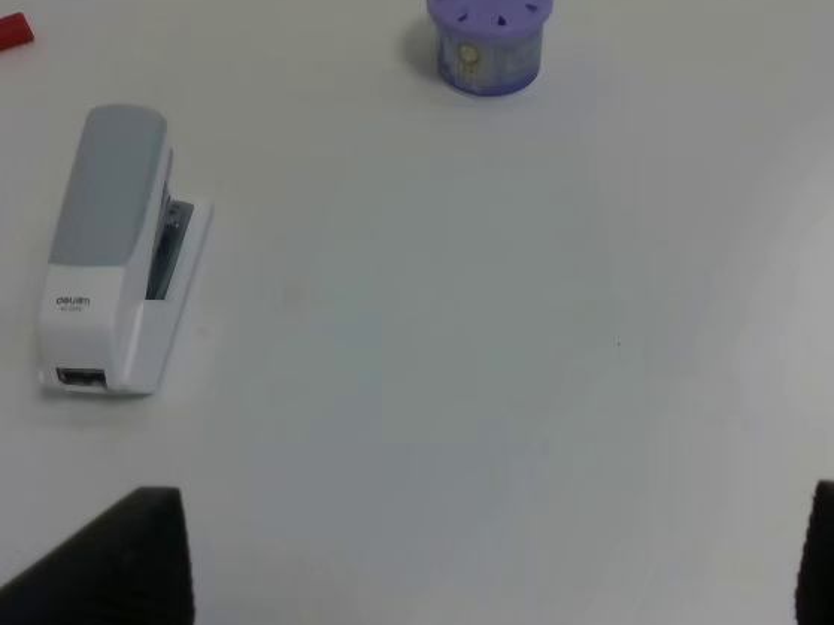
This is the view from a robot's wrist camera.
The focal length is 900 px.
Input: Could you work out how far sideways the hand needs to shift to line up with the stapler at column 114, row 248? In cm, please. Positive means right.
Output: -16.3
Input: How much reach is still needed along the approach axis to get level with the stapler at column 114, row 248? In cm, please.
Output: 28.7
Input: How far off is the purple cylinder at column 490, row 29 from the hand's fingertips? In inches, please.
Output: 17.3
